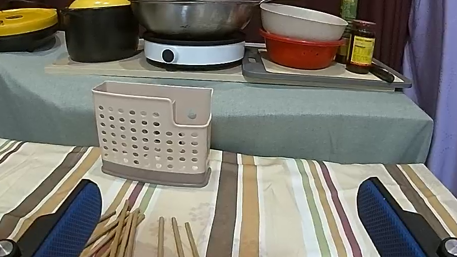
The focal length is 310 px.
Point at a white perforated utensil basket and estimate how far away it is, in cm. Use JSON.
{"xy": [152, 127], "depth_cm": 45.4}
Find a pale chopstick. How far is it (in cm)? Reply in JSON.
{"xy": [180, 253], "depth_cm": 33.5}
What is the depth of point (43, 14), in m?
0.835
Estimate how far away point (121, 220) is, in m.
0.369
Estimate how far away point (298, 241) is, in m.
0.367
